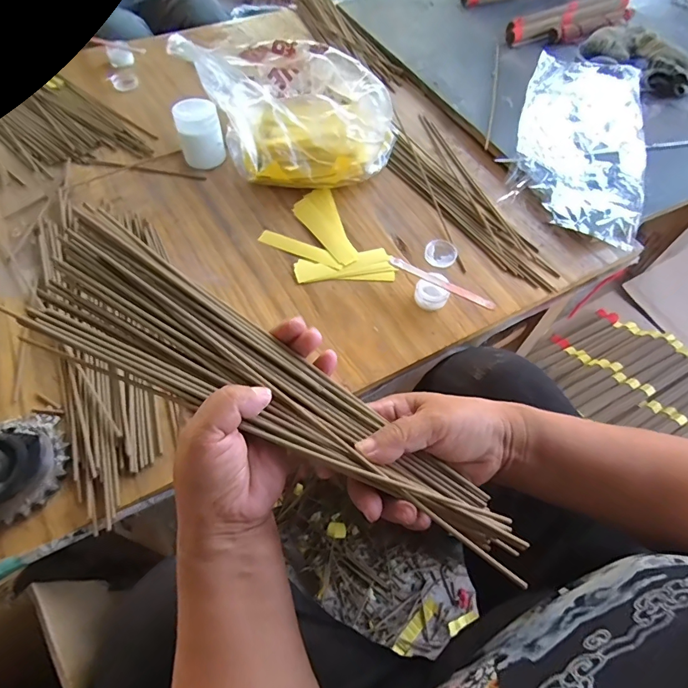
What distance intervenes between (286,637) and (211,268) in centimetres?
36.3

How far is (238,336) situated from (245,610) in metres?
0.160

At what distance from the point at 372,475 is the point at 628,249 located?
46.7 centimetres

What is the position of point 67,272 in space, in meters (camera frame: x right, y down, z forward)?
(-0.171, -0.044, 0.260)

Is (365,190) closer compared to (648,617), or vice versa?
(648,617)

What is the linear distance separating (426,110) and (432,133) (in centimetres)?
5.9

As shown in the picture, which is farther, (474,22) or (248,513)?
(474,22)

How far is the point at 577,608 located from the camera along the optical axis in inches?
8.84

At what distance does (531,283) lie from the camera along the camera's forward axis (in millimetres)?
489

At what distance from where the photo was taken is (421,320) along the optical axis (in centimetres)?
46.0

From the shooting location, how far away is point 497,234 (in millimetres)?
521

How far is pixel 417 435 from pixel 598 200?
1.510 feet

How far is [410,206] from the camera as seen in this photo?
1.793ft

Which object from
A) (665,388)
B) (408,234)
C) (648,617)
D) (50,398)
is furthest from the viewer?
(665,388)

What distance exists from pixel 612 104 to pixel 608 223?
24.4 cm

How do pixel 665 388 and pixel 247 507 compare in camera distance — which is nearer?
pixel 247 507

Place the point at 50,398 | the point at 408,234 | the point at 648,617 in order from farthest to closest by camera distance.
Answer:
the point at 408,234
the point at 50,398
the point at 648,617

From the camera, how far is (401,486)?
0.250 meters

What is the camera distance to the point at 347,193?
0.556 meters

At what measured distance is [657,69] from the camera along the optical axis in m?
0.662

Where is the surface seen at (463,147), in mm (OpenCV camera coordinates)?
(172, -284, 607)

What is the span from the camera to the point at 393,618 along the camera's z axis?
2.214 ft

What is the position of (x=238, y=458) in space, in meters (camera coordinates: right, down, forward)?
(-0.060, 0.065, 0.240)
